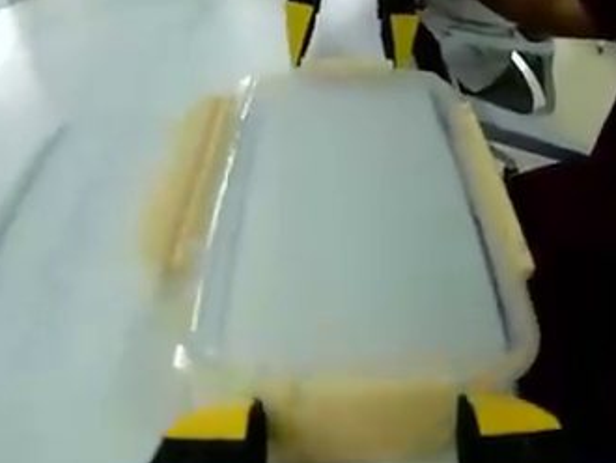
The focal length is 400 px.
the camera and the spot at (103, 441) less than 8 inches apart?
yes

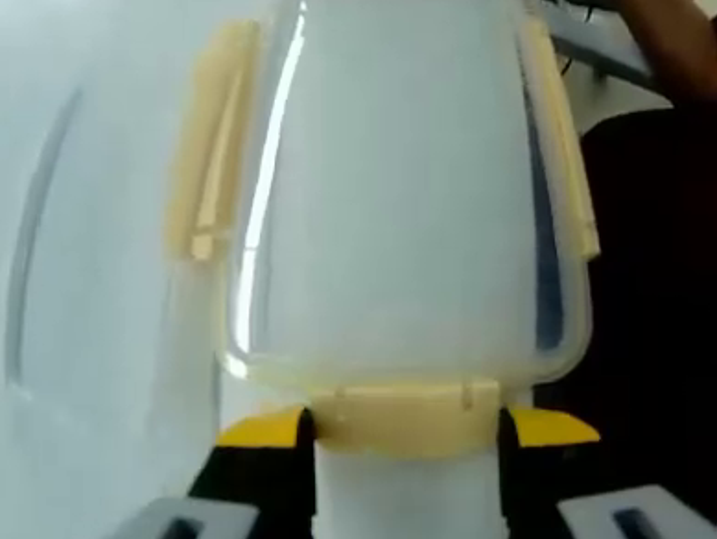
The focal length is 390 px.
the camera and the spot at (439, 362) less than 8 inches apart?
yes

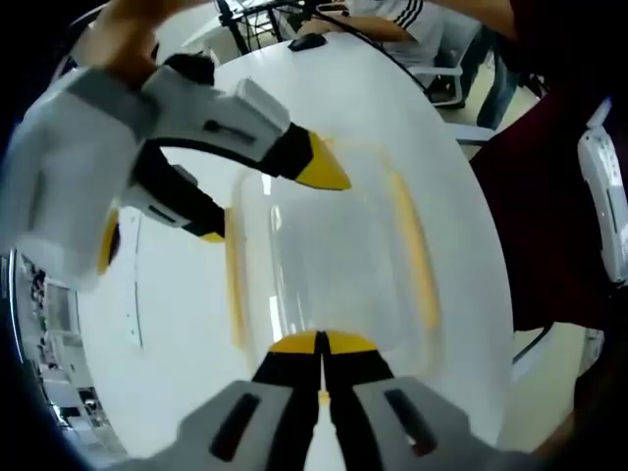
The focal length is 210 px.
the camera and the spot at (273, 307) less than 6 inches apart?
no

